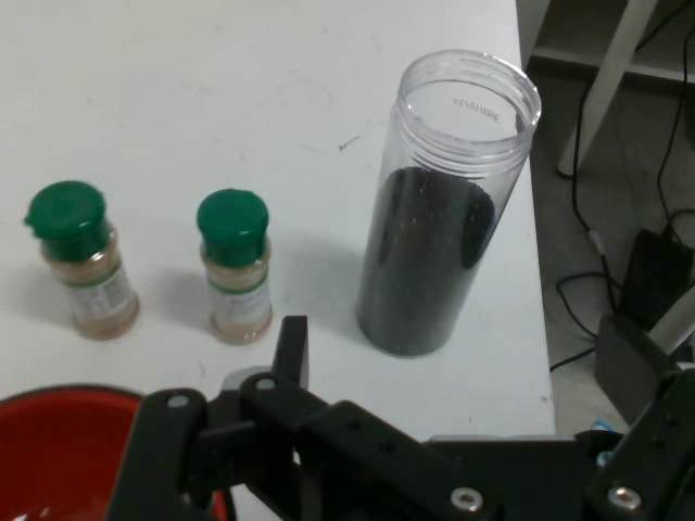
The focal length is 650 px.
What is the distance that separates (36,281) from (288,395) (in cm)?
33.4

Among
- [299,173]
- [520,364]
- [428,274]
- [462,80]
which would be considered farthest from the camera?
[299,173]

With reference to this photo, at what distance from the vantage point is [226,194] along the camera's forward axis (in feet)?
1.099

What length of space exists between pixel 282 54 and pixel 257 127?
93mm

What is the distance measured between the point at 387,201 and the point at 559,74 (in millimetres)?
1302

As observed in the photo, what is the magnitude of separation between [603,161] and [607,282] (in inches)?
11.91

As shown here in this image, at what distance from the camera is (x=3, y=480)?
0.311 metres

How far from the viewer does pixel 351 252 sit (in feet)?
1.461

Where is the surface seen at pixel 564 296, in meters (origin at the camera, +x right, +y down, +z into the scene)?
(0.369, 0.064, 1.128)

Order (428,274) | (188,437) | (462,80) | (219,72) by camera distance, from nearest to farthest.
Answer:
1. (188,437)
2. (462,80)
3. (428,274)
4. (219,72)

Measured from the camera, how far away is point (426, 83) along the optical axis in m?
0.296

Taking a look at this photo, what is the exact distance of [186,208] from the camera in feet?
1.501

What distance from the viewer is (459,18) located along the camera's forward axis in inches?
24.24

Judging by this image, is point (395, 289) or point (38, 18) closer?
point (395, 289)

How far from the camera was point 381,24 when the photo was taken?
60.2 centimetres

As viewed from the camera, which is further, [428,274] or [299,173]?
[299,173]

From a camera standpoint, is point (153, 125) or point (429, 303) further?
point (153, 125)

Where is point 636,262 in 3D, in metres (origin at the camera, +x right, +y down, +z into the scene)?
(0.492, 0.004, 1.131)

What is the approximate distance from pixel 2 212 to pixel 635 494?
1.465 feet

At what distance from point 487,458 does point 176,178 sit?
15.71 inches

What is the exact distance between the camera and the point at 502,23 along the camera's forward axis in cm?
61.7

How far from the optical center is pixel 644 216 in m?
1.244

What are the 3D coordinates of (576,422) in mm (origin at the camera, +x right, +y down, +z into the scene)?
(348, 250, 1012)
